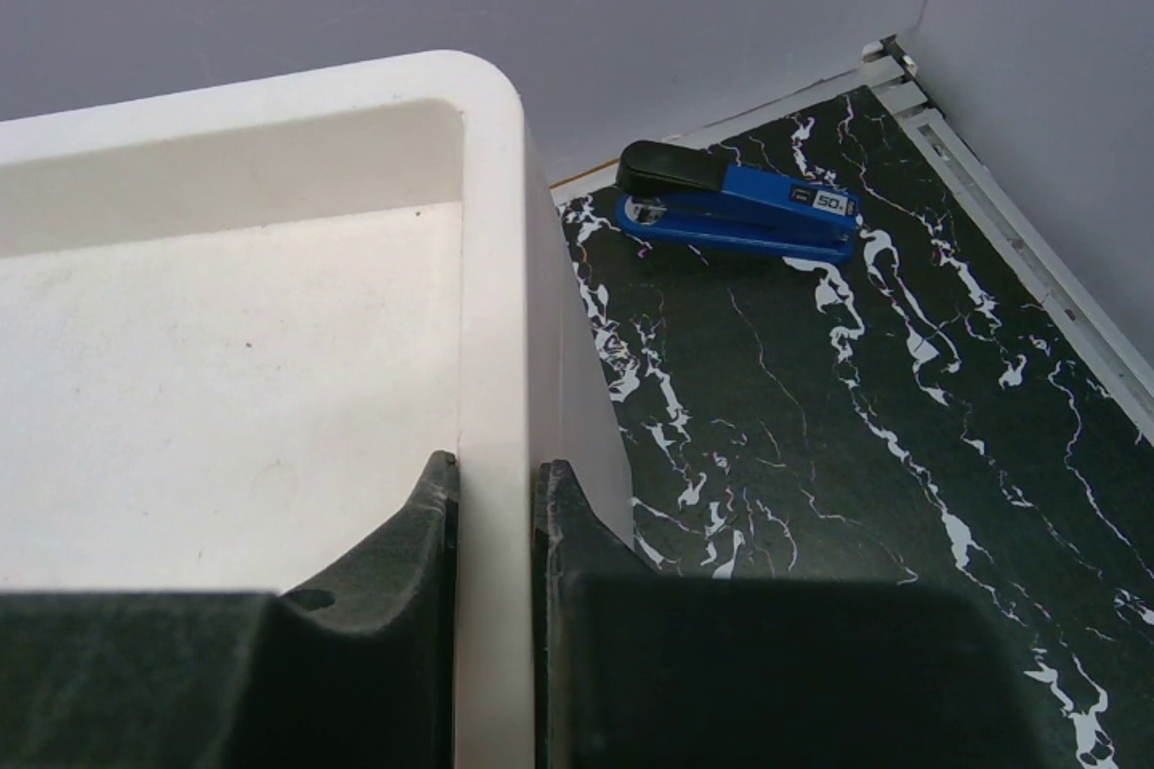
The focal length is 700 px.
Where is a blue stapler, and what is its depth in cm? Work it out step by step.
Position in the image: (699, 201)
Endpoints: (617, 185), (857, 219)
Size in the image = √((857 - 617)² + (219 - 185)²) = 242 px
Physical size ≈ 14.7 cm
Distance from the camera = focal length · physical size / size in the image = 700 · 14.7 / 242 = 42.5 cm
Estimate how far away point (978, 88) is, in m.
0.461
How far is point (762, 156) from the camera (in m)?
0.485
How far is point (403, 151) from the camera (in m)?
0.176
